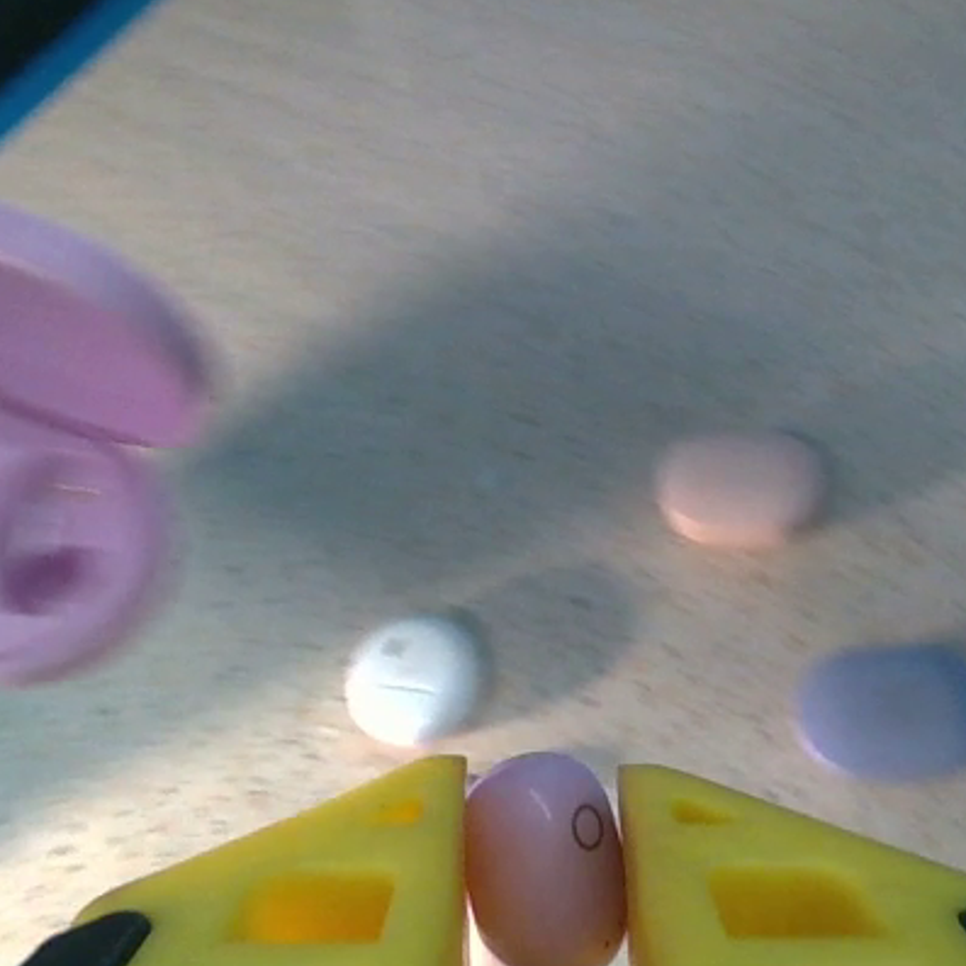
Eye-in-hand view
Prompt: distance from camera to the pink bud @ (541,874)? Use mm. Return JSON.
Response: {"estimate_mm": 85}

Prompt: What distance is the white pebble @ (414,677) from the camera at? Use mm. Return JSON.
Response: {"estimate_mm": 344}

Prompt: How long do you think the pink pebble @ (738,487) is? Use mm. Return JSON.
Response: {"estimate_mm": 61}

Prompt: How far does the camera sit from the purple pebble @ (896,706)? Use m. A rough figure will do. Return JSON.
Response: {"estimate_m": 0.30}

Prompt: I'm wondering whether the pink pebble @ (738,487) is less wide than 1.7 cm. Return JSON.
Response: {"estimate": false}

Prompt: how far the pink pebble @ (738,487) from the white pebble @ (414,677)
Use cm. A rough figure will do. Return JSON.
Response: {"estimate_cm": 14}

